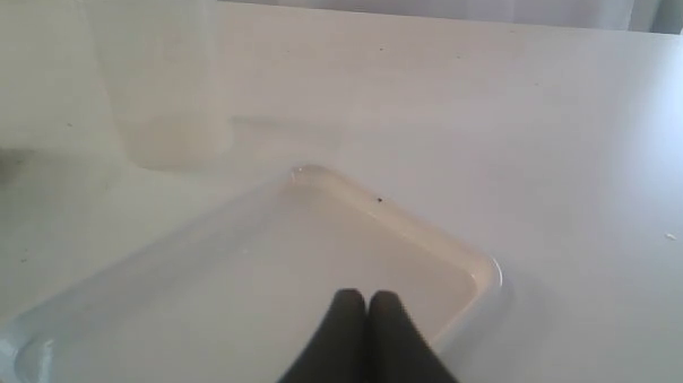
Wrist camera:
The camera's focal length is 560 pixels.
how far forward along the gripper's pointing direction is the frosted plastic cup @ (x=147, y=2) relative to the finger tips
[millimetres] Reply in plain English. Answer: Along the gripper's pointing direction, the frosted plastic cup @ (x=147, y=2) lies ahead of the fingertips by 221 millimetres.
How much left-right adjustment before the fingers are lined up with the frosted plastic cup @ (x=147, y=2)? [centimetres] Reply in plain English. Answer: The off-center distance of the frosted plastic cup @ (x=147, y=2) from the gripper centerline is 11.4 centimetres to the left.
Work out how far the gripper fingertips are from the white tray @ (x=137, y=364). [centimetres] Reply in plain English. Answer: Measured from the fingertips, the white tray @ (x=137, y=364) is 18.9 centimetres away.
